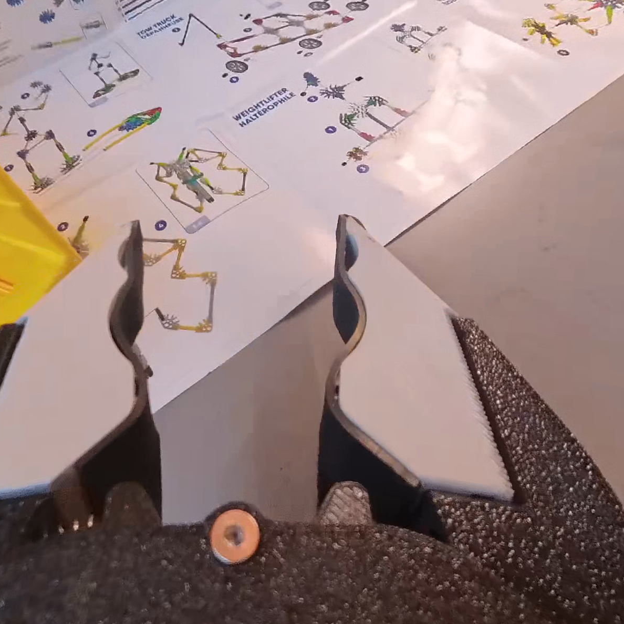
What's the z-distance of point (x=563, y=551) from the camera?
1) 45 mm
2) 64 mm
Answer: 2
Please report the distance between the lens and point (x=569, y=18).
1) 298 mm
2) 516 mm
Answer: 1
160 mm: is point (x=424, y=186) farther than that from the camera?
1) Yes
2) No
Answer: 1
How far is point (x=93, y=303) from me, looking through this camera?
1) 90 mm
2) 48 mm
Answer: 1
